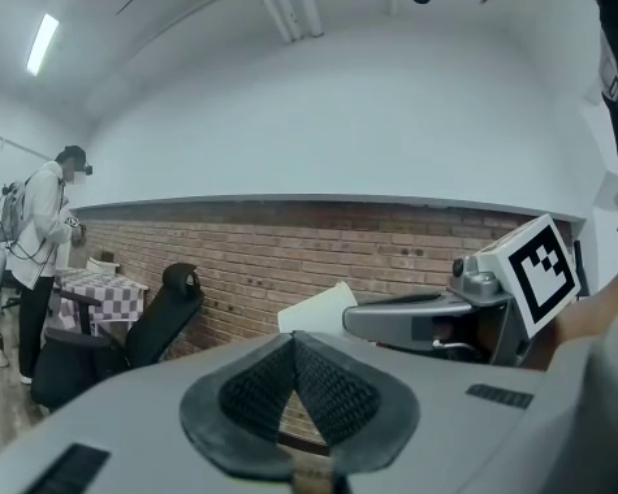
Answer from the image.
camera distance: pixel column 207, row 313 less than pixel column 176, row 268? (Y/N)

N

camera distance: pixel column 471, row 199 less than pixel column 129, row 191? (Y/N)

Y

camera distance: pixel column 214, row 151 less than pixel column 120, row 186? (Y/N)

Y

